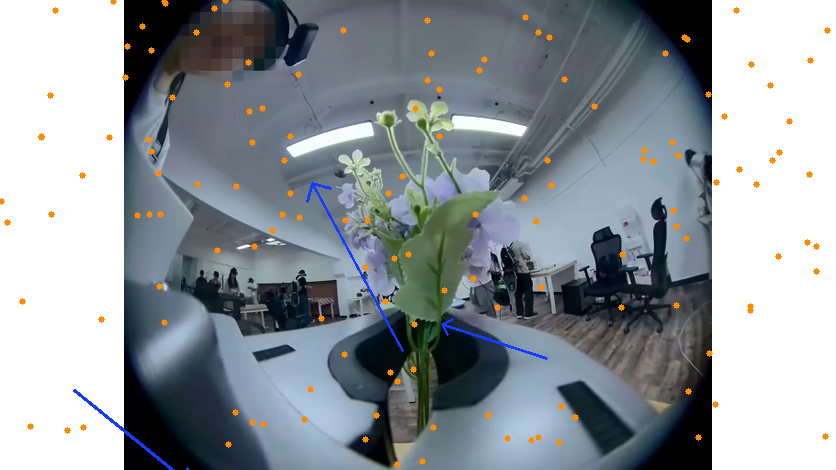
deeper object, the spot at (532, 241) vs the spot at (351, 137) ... The spot at (532, 241)
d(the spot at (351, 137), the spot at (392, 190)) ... 2.3 m
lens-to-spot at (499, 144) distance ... 2.7 m
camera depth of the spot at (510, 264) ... 2.2 m
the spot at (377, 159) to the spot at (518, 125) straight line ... 2.7 m
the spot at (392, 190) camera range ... 3.8 m
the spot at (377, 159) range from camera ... 2.7 m
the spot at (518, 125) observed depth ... 1.5 m
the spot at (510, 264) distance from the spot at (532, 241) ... 1.9 m
